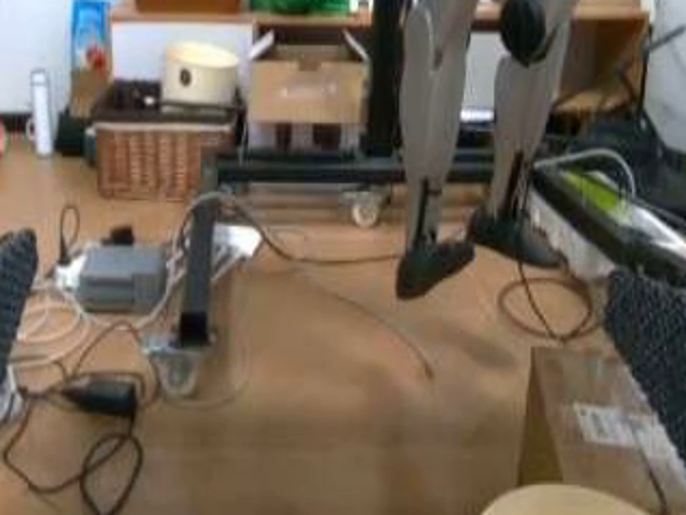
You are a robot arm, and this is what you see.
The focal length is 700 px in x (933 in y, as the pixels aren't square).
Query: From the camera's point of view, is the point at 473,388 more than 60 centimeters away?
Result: yes
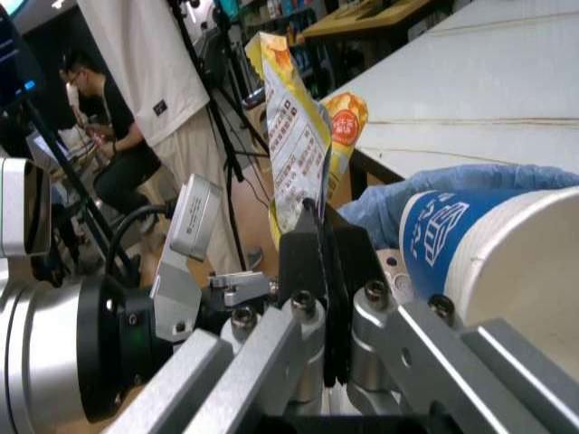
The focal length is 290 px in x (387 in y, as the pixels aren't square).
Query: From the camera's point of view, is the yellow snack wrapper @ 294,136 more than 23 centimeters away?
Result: no
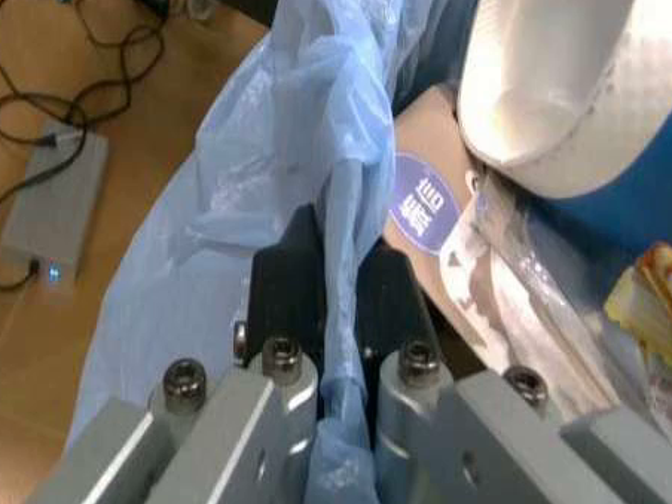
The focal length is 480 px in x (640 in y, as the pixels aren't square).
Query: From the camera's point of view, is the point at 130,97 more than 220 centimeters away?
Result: no
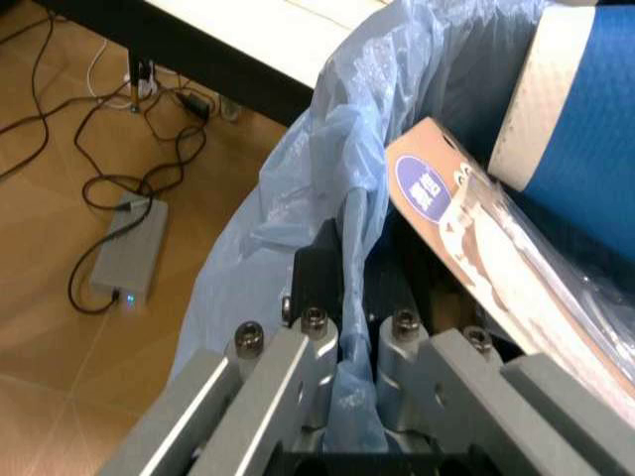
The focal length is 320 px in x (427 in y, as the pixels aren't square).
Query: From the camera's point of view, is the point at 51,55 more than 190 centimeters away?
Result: no
